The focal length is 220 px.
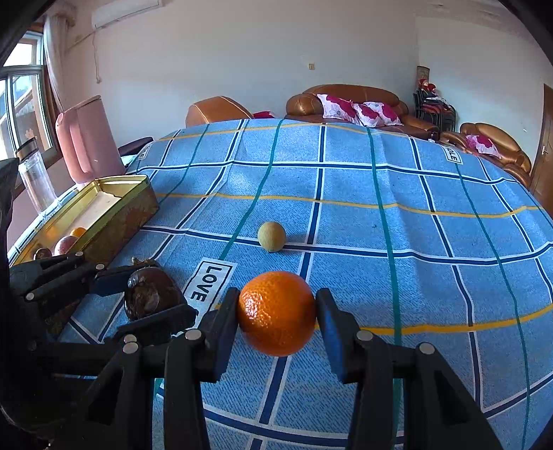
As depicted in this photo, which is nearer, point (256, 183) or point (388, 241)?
point (388, 241)

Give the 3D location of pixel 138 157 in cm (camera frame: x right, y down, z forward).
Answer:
(-31.6, -16.1, 41.1)

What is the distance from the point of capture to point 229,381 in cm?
10.9

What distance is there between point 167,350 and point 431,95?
13.614ft

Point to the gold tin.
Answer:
[97,213]

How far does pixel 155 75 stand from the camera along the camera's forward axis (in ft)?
5.344

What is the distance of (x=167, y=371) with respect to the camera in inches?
2.03

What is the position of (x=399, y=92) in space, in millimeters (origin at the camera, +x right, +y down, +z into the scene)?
(2110, -2323, 2780)

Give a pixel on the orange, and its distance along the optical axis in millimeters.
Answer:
(277, 314), 91 millimeters

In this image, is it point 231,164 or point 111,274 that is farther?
point 231,164

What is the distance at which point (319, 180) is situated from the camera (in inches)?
11.46

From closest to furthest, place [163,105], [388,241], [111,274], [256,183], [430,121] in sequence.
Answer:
[111,274]
[388,241]
[256,183]
[163,105]
[430,121]

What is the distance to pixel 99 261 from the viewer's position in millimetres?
188

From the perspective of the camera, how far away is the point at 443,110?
233.1cm

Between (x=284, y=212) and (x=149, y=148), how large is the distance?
14.52 inches

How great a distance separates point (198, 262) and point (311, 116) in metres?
2.352

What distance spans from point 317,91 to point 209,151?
8.247 ft

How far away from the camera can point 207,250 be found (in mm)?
207

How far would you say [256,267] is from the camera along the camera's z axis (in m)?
0.187
